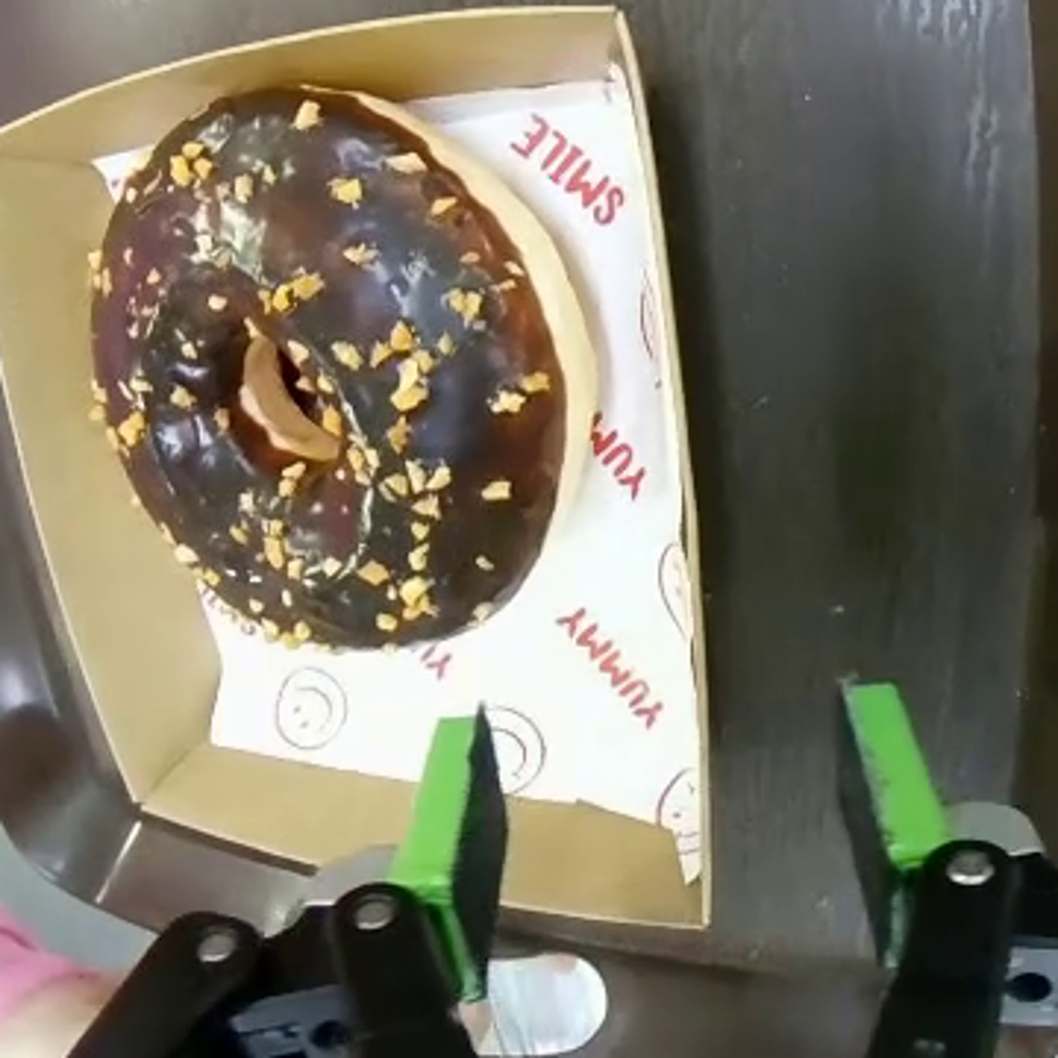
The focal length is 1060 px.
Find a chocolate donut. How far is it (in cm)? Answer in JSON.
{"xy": [342, 360], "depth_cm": 14.0}
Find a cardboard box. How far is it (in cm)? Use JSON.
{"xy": [133, 636], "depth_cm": 20.0}
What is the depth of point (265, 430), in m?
0.151
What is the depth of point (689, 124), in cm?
15.5
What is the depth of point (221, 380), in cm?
15.0
